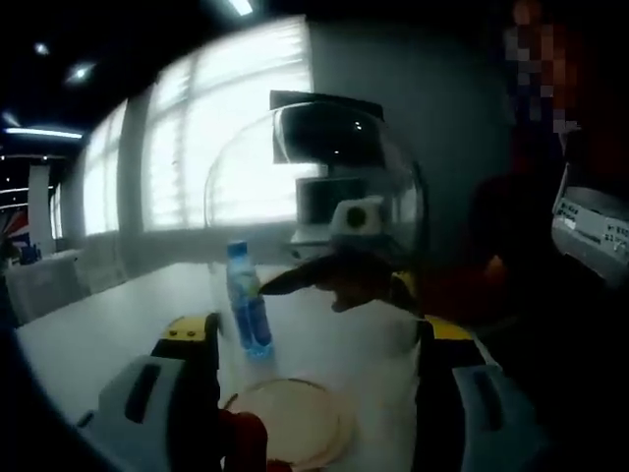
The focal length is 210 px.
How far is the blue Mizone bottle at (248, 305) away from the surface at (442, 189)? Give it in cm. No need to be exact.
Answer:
121 centimeters
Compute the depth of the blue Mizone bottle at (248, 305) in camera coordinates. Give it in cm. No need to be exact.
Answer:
30 centimeters
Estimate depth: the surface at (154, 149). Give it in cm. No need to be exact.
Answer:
150 centimeters
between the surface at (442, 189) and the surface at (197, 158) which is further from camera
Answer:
The surface at (197, 158)
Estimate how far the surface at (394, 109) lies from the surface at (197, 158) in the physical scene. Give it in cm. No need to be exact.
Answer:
151 centimeters
